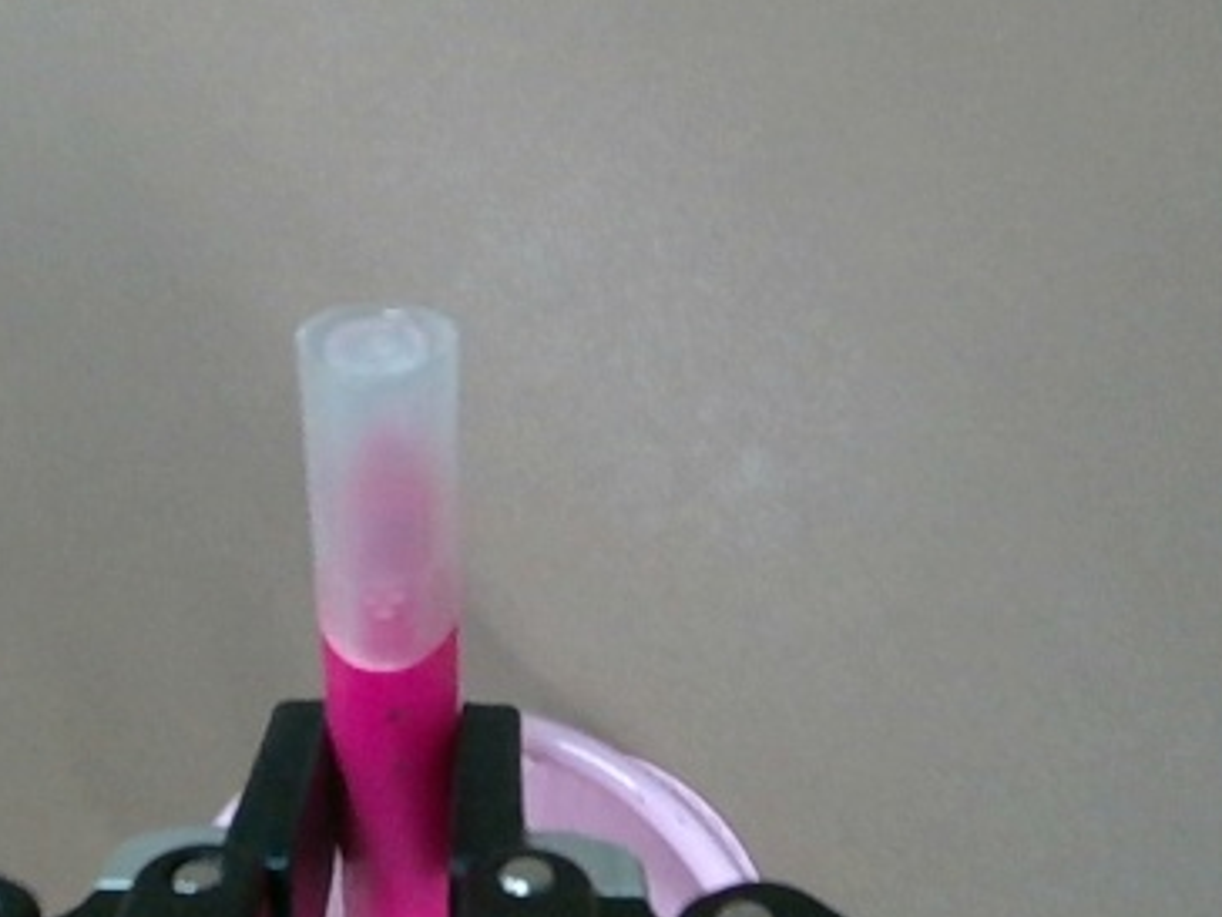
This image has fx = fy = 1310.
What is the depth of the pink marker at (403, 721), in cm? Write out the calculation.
Physical size ≈ 1.4 cm
Edges: (329, 722), (453, 721)
Apparent size = sqrt((453 - 329)^2 + (722 - 721)^2) = 124 px
Depth = focal length * physical size / apparent size = 1310 * 1.4 / 124 = 14.8 cm
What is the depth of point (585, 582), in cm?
27.7
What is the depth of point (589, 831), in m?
0.235
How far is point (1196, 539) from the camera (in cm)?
25.3
